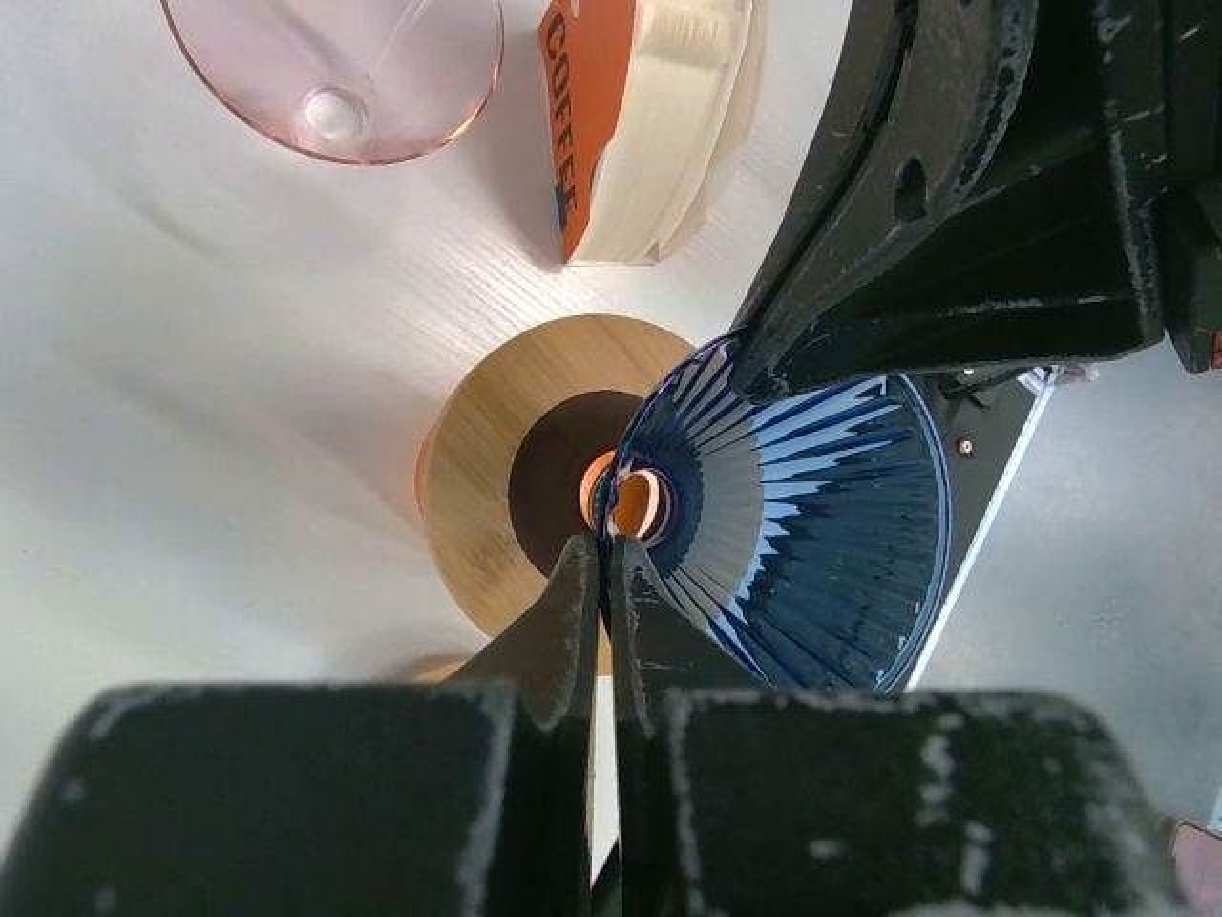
Q1. The tan wooden disc @ 480,461: how long? A rough figure will do.
A1. Approximately 102 mm.

Q2. How wide does the hand have to open to take the tan wooden disc @ 480,461? A rough figure will do.
A2. Approximately 48 mm.

Q3. What's the z-distance of the orange sleeve @ 575,115 from the camera? A rough figure will do.
A3. Approximately 352 mm.

Q4. Which is at less depth: the tan wooden disc @ 480,461 or the deep blue dripper @ 821,518?
A4. The deep blue dripper.

Q5. Estimate the true distance between the orange sleeve @ 575,115 and the tan wooden disc @ 480,461. A rough figure will do.
A5. Approximately 203 mm.

